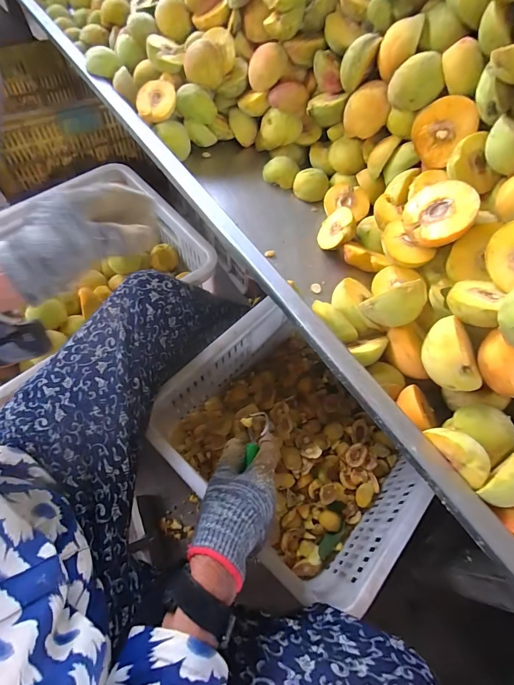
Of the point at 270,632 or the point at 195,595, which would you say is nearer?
the point at 195,595

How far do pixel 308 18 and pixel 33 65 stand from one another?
0.90m

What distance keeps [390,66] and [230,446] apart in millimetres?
480

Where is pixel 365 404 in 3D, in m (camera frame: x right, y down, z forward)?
(0.097, 0.056, 0.306)

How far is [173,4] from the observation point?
542 mm

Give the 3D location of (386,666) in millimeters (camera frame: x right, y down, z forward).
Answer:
(105, 265, 279)

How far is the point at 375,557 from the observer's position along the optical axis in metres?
0.41

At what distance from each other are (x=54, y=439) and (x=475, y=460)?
40.0 cm

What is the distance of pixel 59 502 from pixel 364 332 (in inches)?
13.37

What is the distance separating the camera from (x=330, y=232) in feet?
1.50

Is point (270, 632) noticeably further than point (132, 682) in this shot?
Yes

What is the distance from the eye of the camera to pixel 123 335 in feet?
1.38

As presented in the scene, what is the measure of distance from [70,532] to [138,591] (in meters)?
0.11

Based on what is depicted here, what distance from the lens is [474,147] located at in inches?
14.03

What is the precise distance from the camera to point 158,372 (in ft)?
1.45

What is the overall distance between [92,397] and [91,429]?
1.48 inches

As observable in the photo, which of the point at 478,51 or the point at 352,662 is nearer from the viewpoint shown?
the point at 352,662

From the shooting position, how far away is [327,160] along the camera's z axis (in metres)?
0.51

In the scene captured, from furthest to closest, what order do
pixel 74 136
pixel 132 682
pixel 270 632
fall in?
pixel 74 136, pixel 270 632, pixel 132 682

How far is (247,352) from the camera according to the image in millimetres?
592

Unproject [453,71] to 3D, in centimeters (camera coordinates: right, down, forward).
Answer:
(21.1, -29.2, 36.7)

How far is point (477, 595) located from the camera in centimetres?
38.8

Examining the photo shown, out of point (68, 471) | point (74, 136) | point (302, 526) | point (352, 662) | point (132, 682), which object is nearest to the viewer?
point (132, 682)
